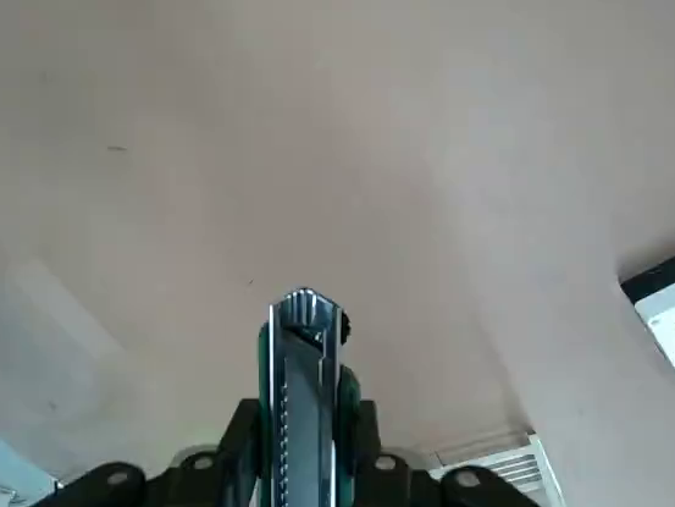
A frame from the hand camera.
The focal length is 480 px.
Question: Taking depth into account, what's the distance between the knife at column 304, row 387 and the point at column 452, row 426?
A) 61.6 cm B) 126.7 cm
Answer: A) 61.6 cm

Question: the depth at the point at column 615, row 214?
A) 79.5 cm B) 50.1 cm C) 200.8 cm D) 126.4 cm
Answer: B) 50.1 cm

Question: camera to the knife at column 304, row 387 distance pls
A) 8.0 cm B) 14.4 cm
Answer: B) 14.4 cm

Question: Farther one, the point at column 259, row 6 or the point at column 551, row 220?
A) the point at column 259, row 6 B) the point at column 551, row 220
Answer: B) the point at column 551, row 220

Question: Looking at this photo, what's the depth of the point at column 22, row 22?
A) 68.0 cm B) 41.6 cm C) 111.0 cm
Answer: B) 41.6 cm

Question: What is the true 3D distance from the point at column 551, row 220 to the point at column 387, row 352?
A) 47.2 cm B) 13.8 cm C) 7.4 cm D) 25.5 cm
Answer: D) 25.5 cm

